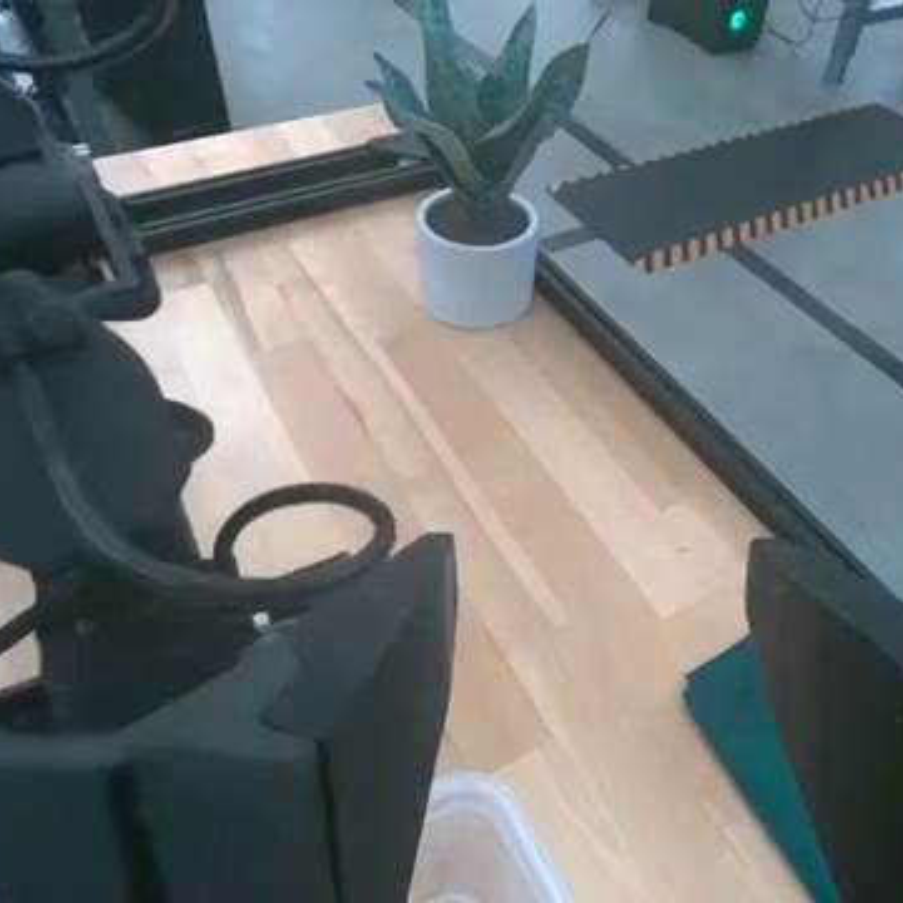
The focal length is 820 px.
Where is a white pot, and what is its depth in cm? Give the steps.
Location: (475, 274)
Edge pixels: (420, 259), (535, 259)
Apparent size = 535 - 420 = 115 px
True size ~ 9.0 cm
Distance from the camera = focal length * true size / apparent size = 820 * 9.0 / 115 = 64.2 cm
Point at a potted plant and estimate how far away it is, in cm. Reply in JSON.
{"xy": [487, 116], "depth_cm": 56.4}
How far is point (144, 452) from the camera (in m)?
0.24
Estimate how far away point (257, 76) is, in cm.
303.9
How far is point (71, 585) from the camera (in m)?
0.23
